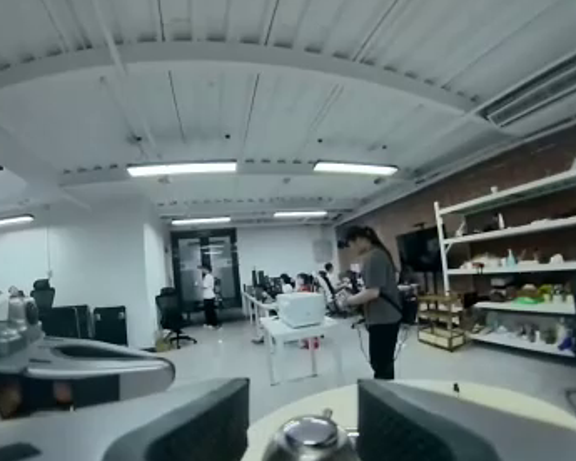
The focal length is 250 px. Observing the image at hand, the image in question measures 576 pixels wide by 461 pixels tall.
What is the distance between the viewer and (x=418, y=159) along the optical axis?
3.822m

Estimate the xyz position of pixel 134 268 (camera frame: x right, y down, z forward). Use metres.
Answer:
(-2.669, 0.610, 3.974)

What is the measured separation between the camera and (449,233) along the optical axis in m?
3.468

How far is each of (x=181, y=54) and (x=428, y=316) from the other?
4.154 meters

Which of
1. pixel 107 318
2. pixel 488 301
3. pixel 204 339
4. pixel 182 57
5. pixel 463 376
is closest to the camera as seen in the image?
pixel 182 57

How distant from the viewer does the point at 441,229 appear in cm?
311.6

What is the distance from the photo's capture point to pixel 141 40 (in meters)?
1.418

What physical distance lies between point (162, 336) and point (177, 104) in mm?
3971

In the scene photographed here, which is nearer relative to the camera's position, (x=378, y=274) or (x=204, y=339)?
(x=378, y=274)

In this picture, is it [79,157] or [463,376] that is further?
[79,157]

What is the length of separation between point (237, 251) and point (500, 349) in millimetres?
4884

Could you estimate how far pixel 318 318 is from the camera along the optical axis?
1979 millimetres

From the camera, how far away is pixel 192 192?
14.764 ft

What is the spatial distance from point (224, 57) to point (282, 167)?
220.8cm

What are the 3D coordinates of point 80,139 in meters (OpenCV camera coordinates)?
(-2.282, -1.047, 2.308)

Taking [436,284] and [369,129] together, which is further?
[436,284]

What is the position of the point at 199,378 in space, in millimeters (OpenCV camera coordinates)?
(-1108, 1794, 2703)

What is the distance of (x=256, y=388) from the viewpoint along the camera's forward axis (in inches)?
93.34

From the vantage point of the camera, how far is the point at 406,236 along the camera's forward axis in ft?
13.823

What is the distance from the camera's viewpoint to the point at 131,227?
4.100m

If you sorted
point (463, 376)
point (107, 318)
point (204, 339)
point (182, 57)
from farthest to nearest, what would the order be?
point (204, 339), point (107, 318), point (463, 376), point (182, 57)

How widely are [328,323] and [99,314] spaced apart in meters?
3.816

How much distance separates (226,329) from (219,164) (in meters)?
3.854
